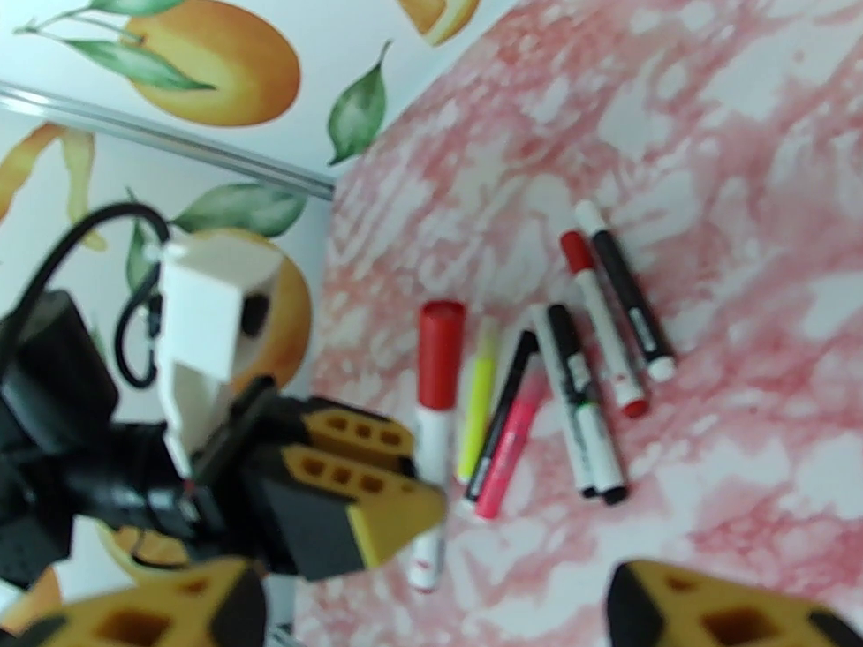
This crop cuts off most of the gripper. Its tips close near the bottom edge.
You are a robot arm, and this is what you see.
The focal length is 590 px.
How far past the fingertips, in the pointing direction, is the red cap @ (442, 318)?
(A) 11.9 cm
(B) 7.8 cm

A

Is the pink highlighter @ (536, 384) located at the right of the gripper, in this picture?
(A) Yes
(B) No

A

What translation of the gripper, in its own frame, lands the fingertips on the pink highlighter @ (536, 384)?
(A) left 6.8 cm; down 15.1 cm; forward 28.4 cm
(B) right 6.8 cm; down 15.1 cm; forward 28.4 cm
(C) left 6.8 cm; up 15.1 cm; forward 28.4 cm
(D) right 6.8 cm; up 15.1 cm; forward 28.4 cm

B

